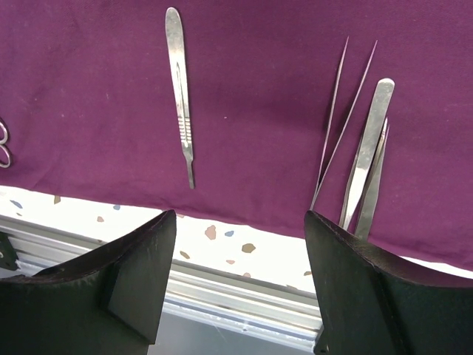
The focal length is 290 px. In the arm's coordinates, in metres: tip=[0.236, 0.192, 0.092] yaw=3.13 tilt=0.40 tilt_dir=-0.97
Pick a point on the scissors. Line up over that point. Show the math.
Scissors: pixel (4, 140)
Where the gripper would land: (266, 150)
Offset right in the image ≈ -0.247 m
Offset up in the image ≈ -0.012 m, ignoring height (the point only appears above the landing spot because of the viewpoint)
Image right, in the arm's axes = (cos(yaw), sin(yaw)) = (cos(3.13), sin(3.13)) = (-1.000, 0.012)
Image up, in the arm's axes = (-sin(yaw), cos(yaw)) = (-0.012, -1.000)
Move = offset right · image right + offset up · image up = -0.247 · (-1.000, 0.012) + (-0.012) · (-0.012, -1.000) = (0.247, 0.009) m
New position = tip + move = (0.236, 0.192) + (0.247, 0.009) = (0.483, 0.201) m
Distance to move = √(0.247² + 0.009²) = 0.247 m
Lined up already (within 0.02 m)? 0.247 ≥ 0.02, so no
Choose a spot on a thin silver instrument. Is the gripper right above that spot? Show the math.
Thin silver instrument: pixel (174, 33)
Where the gripper would land: (266, 150)
Offset right in the image ≈ -0.062 m
Offset up in the image ≈ 0.078 m
Image right, in the arm's axes = (cos(yaw), sin(yaw)) = (cos(3.13), sin(3.13)) = (-1.000, 0.012)
Image up, in the arm's axes = (-sin(yaw), cos(yaw)) = (-0.012, -1.000)
Move = offset right · image right + offset up · image up = -0.062 · (-1.000, 0.012) + 0.078 · (-0.012, -1.000) = (0.061, -0.079) m
New position = tip + move = (0.236, 0.192) + (0.061, -0.079) = (0.297, 0.113) m
Distance to move = √(0.061² + (-0.079)²) = 0.100 m
Lined up (within 0.02 m)? 0.100 ≥ 0.02, so no
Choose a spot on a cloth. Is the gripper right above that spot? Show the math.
Cloth: pixel (87, 106)
Where the gripper would land: (266, 150)
Offset right in the image ≈ -0.146 m
Offset up in the image ≈ 0.024 m
Image right, in the arm's axes = (cos(yaw), sin(yaw)) = (cos(3.13), sin(3.13)) = (-1.000, 0.012)
Image up, in the arm's axes = (-sin(yaw), cos(yaw)) = (-0.012, -1.000)
Move = offset right · image right + offset up · image up = -0.146 · (-1.000, 0.012) + 0.024 · (-0.012, -1.000) = (0.146, -0.026) m
New position = tip + move = (0.236, 0.192) + (0.146, -0.026) = (0.382, 0.166) m
Distance to move = √(0.146² + (-0.026)²) = 0.148 m
Lined up (within 0.02 m)? 0.148 ≥ 0.02, so no
